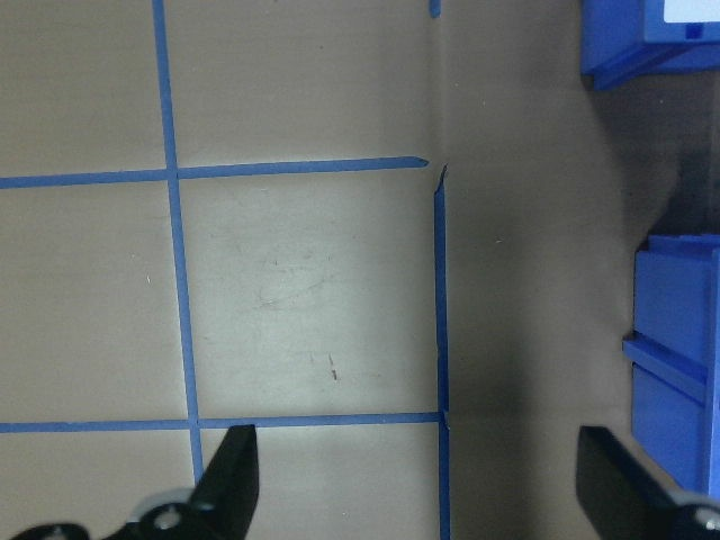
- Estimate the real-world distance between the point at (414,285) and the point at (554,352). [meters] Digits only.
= 0.144
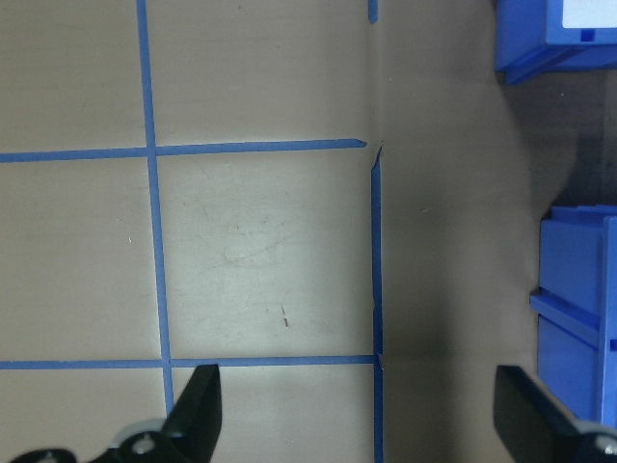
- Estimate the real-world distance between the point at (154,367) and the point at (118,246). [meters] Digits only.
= 0.145
